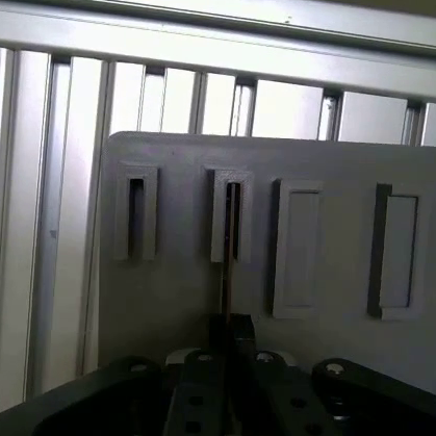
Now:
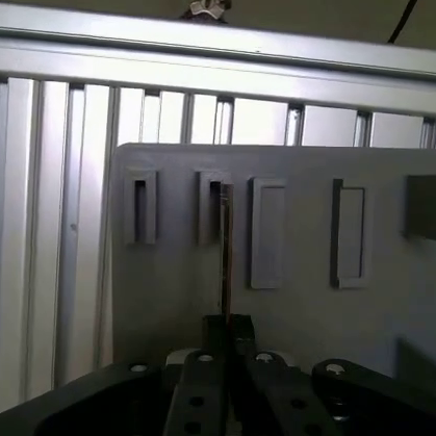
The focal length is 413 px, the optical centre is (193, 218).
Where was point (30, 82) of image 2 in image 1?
[3, 52]
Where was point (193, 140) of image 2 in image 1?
[204, 131]
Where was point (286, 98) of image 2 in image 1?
[322, 82]
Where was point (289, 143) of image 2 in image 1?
[322, 137]
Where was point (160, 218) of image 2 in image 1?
[161, 226]
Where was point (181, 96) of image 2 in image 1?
[191, 75]
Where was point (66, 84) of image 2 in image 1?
[47, 56]
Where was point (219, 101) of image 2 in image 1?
[237, 83]
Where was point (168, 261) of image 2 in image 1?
[169, 281]
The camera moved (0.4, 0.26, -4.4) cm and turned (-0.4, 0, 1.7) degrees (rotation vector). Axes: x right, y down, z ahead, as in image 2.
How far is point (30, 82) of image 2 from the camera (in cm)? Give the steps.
In image 1: (3, 52)
Lens distortion: small
With the camera's turn undone = (3, 52) rotated by (0.4, 0, -1.7) degrees = (-2, 54)
Shift in x = -2 - 30 = -32 px
Pixels from centre = -2 - 193 = -195 px
Depth = (focal length × move right - pixels from centre × move ahead) / shift = (413 × 0.4 - (-195) × (-4.4)) / (-32) = (165.2 - 858) / (-32) = -692.8 / (-32) = 21.6 cm
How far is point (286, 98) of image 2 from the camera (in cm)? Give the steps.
In image 1: (322, 82)
Lens distortion: small
With the camera's turn undone = (322, 82) rotated by (0.4, 0, -1.7) degrees = (318, 75)
Shift in x = 318 - 286 = 32 px
Pixels from centre = 318 - 193 = 125 px
Depth = (focal length × move right - pixels from centre × move ahead) / shift = (413 × 0.4 - 125 × (-4.4)) / 32 = (165.2 - (-550)) / 32 = 715.2 / 32 = 22.4 cm
